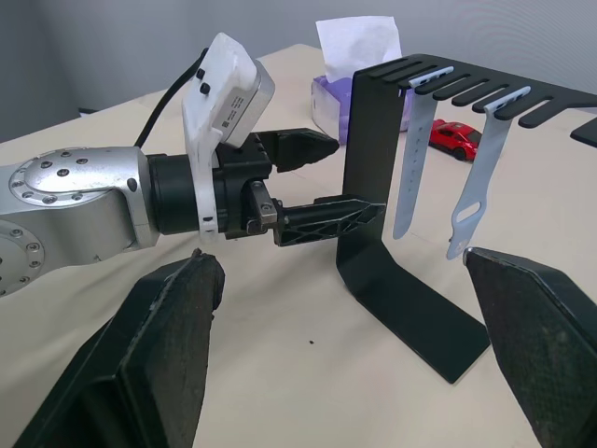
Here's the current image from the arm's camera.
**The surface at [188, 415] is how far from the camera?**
0.072m.

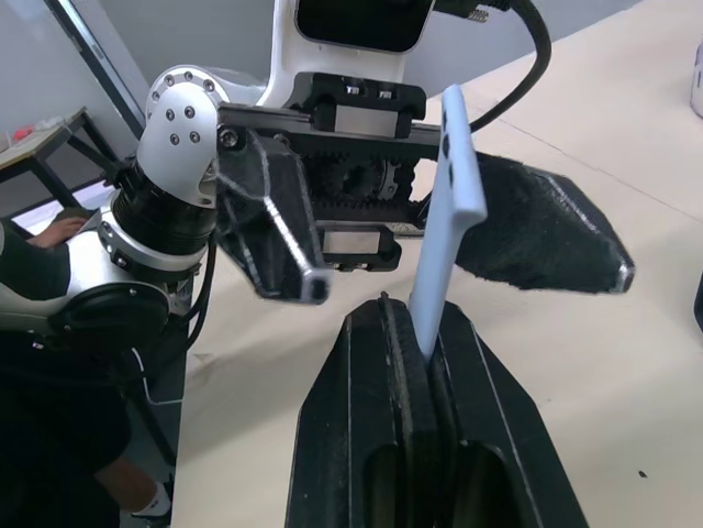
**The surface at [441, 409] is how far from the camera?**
0.062m.

